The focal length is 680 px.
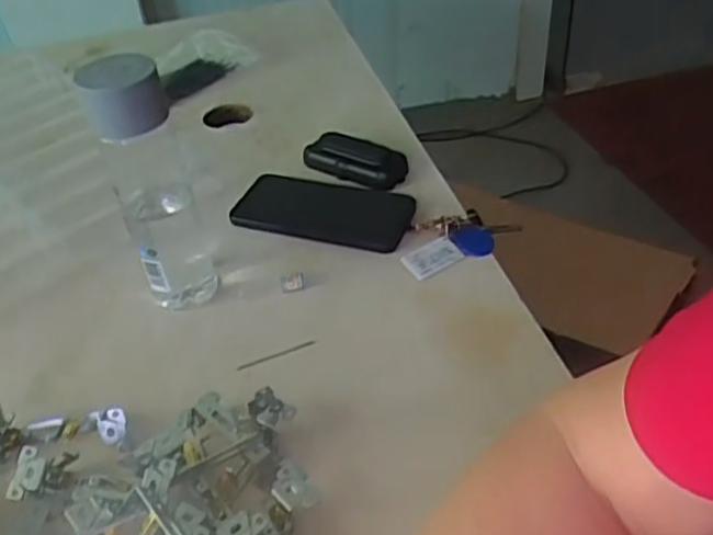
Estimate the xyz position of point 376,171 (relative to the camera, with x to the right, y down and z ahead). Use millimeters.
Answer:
(20, -95, 674)

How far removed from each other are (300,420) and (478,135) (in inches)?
81.97

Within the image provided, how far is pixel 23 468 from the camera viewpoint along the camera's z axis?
17.06 inches

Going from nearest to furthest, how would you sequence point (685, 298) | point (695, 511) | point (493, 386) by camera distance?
point (695, 511), point (493, 386), point (685, 298)

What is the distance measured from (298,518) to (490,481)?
0.12m

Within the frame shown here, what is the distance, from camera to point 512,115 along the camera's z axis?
2.60 m

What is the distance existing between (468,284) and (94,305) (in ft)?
1.02

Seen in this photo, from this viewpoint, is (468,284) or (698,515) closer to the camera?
(698,515)

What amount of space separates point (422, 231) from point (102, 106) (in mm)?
290

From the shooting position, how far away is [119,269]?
603mm

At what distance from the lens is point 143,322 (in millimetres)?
553

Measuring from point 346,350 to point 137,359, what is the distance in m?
0.16

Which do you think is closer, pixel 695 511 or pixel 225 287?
pixel 695 511

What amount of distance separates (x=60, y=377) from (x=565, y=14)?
245.2 centimetres

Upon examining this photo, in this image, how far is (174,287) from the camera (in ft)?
1.85

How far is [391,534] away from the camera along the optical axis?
16.19 inches

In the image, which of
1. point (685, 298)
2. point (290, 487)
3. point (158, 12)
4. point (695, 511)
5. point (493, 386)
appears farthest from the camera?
point (158, 12)

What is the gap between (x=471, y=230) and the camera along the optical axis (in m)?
0.61

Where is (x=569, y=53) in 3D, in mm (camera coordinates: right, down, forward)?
(819, -823, 2629)

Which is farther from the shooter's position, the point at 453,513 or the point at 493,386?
the point at 493,386

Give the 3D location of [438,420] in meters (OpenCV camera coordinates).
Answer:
(0.057, 0.106, 0.476)

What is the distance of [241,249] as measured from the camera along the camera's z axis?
2.054ft

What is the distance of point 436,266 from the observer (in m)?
0.58
